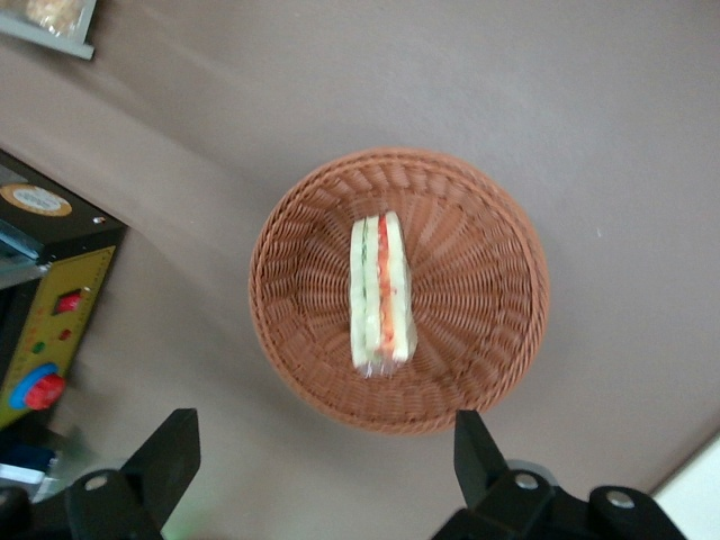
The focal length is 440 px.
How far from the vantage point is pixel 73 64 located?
0.463 metres

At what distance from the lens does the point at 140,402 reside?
563 millimetres

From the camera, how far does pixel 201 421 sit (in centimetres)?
55.7

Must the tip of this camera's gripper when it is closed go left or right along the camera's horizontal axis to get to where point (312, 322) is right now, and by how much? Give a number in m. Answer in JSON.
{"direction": "left", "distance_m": 0.045}

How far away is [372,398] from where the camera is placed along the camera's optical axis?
0.482 metres

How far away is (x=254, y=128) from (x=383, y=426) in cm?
34.1

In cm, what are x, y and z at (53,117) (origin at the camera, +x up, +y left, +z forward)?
(17.6, 34.4, 48.1)

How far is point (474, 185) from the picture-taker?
0.385 m

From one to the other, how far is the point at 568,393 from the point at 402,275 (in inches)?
9.76

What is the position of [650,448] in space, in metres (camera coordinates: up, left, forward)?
(-0.192, -0.320, 0.482)

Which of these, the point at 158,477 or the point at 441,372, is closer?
the point at 158,477

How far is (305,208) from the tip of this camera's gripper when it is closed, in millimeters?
295

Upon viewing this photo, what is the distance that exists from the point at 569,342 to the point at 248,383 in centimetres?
37.3

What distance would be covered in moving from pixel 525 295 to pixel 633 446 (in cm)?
23.7

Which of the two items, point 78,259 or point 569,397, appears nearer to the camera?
point 78,259

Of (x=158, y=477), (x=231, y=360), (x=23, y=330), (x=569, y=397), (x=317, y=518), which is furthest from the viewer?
(x=317, y=518)

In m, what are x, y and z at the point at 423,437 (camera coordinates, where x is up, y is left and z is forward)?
(-0.192, -0.072, 0.519)

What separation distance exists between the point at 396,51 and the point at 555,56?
14.7cm

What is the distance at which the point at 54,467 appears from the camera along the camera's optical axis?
0.611 m

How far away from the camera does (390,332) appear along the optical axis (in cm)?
36.6

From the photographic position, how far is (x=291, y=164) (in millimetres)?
459

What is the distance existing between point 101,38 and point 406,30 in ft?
1.038

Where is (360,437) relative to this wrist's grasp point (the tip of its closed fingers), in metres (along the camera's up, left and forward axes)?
(-0.144, -0.009, 0.367)

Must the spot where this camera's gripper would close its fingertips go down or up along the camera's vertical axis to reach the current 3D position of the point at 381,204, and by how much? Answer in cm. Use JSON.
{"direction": "up", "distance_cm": 12.5}

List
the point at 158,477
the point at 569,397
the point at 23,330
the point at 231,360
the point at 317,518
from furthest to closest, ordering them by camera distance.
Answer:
1. the point at 317,518
2. the point at 231,360
3. the point at 569,397
4. the point at 23,330
5. the point at 158,477

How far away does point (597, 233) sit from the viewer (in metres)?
0.433

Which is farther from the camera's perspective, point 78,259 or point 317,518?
point 317,518
